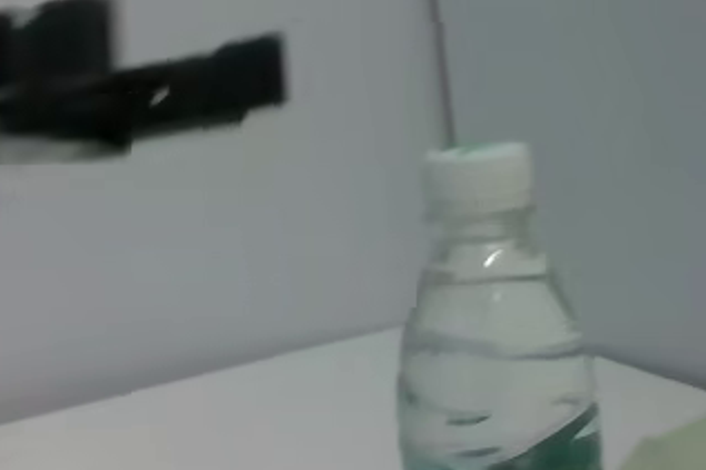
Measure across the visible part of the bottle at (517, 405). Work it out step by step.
True size: about 5.7 cm
Opposite edges: (400, 414), (596, 400)
Apparent size = sqrt((596 - 400)^2 + (414 - 400)^2) = 196 px
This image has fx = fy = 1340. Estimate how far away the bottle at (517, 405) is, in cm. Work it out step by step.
Distance from the camera = focal length * true size / apparent size = 1340 * 5.7 / 196 = 39.0 cm
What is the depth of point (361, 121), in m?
0.867
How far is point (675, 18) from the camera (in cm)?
69.1
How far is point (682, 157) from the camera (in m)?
0.702
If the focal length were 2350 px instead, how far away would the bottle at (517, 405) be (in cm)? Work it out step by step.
Distance from the camera = focal length * true size / apparent size = 2350 * 5.7 / 196 = 68.3 cm
